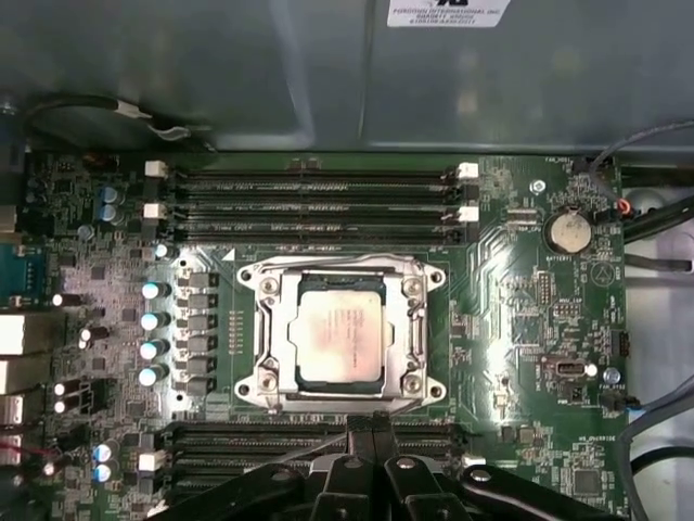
Pixel <225, 143> sits deeper in the scene than pixel <161, 71>, by 2.7 in.
Pixel <439, 174> and pixel <225, 143> sit about 4.3 in from each other.
Pixel <439, 174> lies at roughly 8.4 in from the camera.
The distance from the camera to pixel <670, 192> comes out to 9.2 in.
The camera depth at pixel <274, 79> is 5.9 in.
The distance separating pixel <161, 71> and pixel <292, 153> is roughly 3.2 in.
